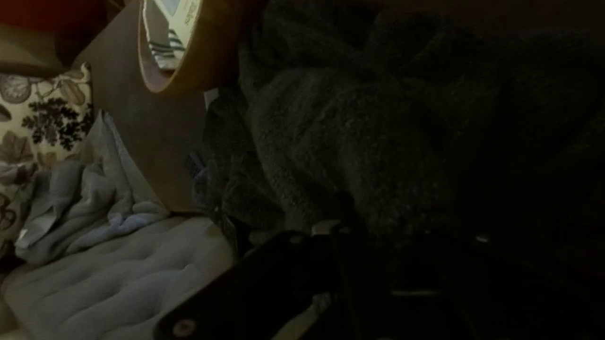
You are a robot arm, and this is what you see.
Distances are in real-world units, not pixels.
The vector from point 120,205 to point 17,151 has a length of 32.0 cm.
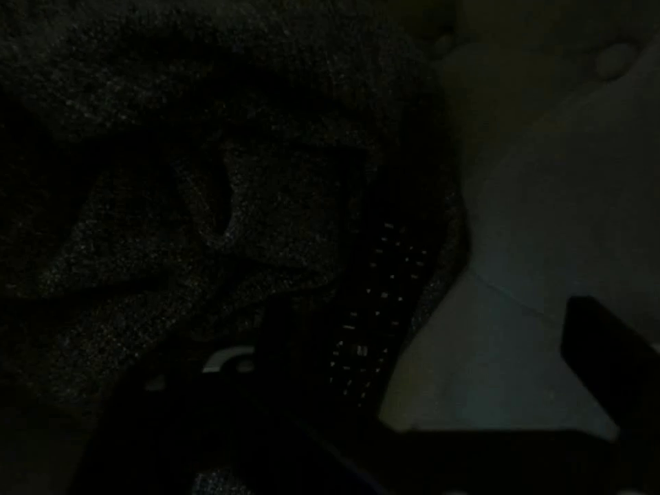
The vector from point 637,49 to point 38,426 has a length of 39.7 cm.
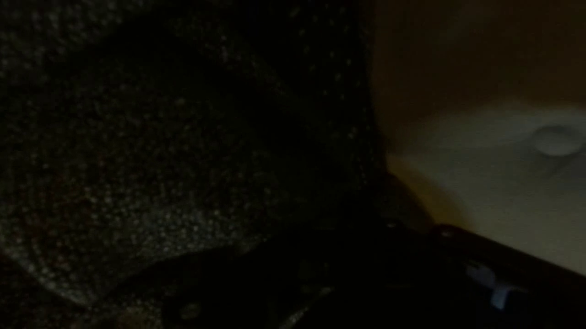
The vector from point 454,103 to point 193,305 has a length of 16.4 cm.
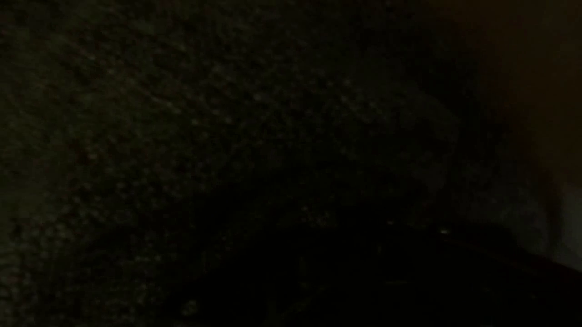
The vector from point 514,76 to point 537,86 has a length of 1.0 cm.
